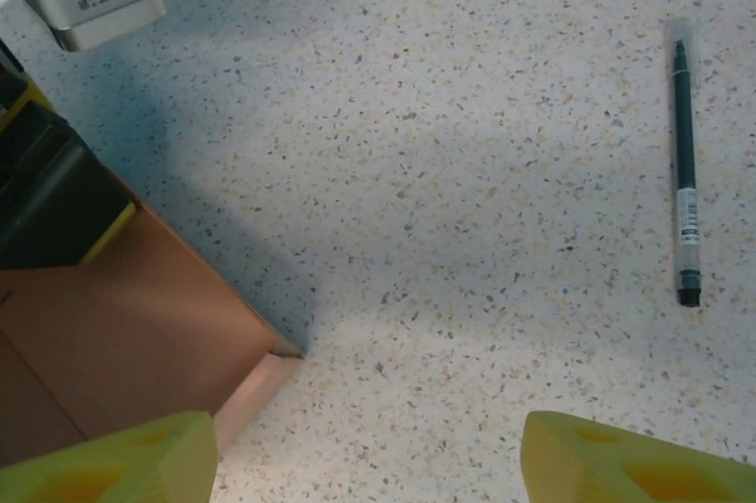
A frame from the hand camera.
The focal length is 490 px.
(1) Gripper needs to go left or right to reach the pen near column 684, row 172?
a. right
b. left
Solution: a.
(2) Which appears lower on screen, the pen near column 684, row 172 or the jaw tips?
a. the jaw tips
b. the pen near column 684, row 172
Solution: a.
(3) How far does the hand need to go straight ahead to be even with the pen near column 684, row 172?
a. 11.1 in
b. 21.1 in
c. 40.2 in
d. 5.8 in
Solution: d.
